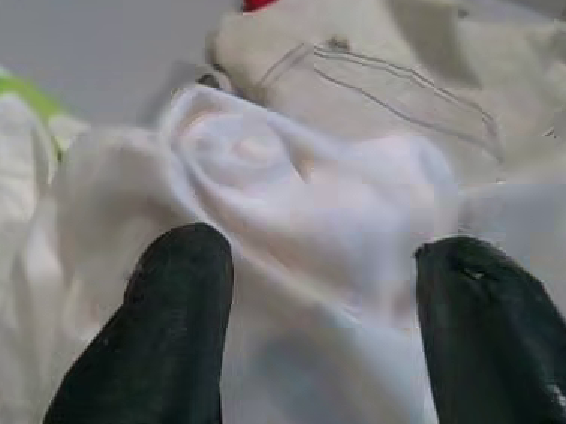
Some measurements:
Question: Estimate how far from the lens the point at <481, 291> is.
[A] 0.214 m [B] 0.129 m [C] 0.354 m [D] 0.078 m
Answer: [D]

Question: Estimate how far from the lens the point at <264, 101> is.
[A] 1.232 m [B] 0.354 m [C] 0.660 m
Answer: [B]

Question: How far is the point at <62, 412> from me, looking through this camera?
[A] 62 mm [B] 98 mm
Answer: [A]

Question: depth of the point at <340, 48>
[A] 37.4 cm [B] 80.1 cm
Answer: [A]

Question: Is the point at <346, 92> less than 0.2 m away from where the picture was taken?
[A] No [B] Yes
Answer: [A]

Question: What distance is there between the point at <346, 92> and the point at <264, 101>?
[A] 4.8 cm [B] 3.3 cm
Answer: [A]

